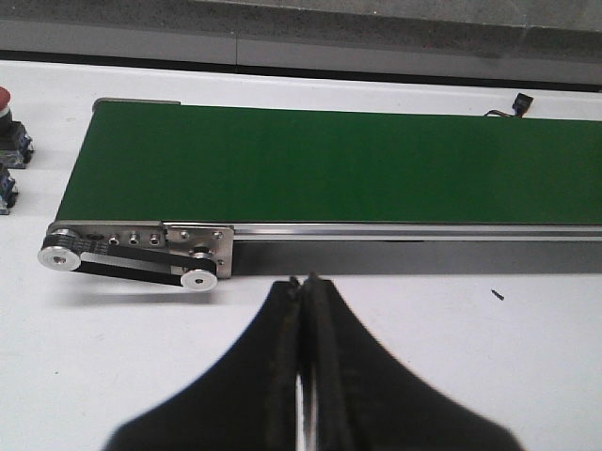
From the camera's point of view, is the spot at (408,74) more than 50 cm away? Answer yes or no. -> Yes.
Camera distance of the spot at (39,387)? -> Approximately 32.0 cm.
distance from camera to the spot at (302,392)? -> Roughly 10.6 cm from the viewpoint.
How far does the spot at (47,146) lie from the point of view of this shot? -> 48.2 cm or so.
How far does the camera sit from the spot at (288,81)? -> Depth: 61.9 cm.
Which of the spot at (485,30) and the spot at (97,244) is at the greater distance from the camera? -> That's the spot at (485,30).
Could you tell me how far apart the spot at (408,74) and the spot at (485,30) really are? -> Somewhere around 10.9 cm.
